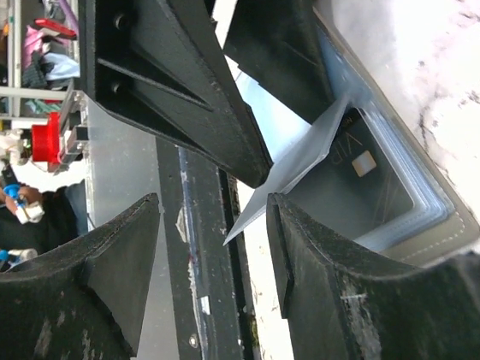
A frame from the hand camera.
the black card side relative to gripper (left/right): right
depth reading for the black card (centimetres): 17.4
